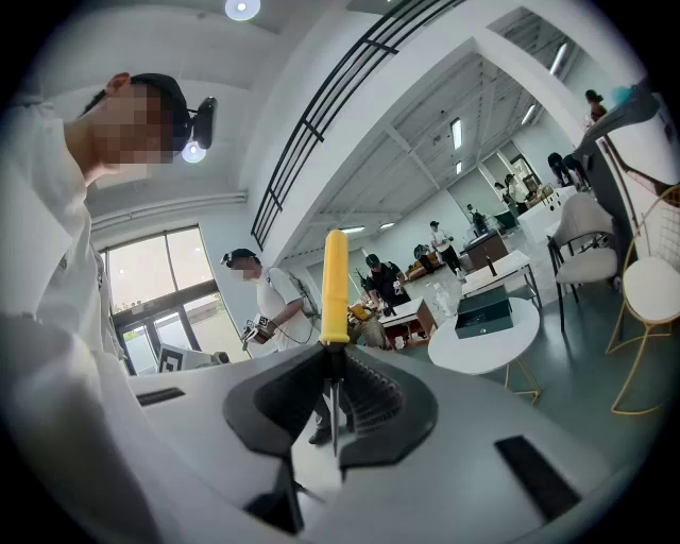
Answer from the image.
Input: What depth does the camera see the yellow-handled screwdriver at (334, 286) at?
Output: around 11 centimeters
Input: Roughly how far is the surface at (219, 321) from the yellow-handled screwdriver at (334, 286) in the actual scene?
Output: around 421 centimeters
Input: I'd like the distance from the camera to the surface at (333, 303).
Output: around 10 centimeters
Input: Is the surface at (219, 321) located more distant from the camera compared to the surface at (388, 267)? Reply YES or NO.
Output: YES
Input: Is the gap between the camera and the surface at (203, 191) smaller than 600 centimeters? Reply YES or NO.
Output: YES
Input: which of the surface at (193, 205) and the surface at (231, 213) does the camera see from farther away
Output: the surface at (231, 213)
